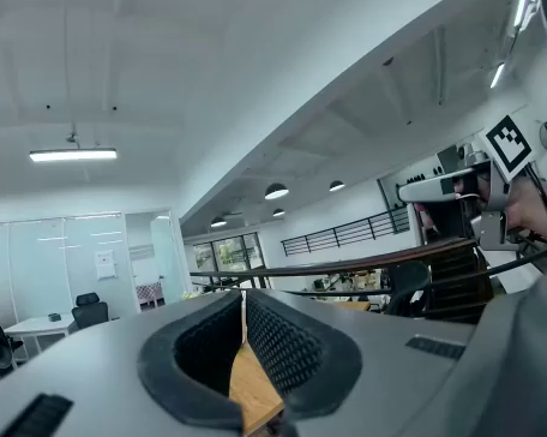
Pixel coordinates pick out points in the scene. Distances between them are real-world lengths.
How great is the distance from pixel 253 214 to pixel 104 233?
5133 millimetres

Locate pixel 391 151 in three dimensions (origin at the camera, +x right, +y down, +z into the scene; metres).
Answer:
(4.381, -2.313, 5.981)

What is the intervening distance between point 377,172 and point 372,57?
6460 mm

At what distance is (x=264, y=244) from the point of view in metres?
8.84

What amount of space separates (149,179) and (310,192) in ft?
20.36

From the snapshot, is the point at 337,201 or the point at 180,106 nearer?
the point at 180,106

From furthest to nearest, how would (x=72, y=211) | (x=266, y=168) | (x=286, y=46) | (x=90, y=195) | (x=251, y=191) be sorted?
(x=251, y=191) > (x=266, y=168) > (x=90, y=195) > (x=72, y=211) > (x=286, y=46)

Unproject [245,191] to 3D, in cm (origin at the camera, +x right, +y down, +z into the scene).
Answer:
(-113.1, -110.0, 722.7)

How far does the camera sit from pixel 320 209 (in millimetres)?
8031

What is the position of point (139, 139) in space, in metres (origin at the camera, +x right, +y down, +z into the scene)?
(-2.373, -1.420, 2.516)

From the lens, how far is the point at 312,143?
5.34 m

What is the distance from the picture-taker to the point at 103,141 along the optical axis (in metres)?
2.10

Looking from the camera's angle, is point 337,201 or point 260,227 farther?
point 260,227

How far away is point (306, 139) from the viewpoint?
16.545 ft

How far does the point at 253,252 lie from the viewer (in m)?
8.71

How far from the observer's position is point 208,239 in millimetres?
6868

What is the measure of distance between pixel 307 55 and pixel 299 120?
537mm

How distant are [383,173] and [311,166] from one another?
2809 millimetres

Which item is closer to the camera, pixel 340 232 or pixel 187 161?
pixel 187 161

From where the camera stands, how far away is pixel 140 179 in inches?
117.32

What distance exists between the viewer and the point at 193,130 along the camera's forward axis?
101.00 inches

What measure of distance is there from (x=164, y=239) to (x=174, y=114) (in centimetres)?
249.7

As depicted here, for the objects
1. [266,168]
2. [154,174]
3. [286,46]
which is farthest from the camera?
[266,168]
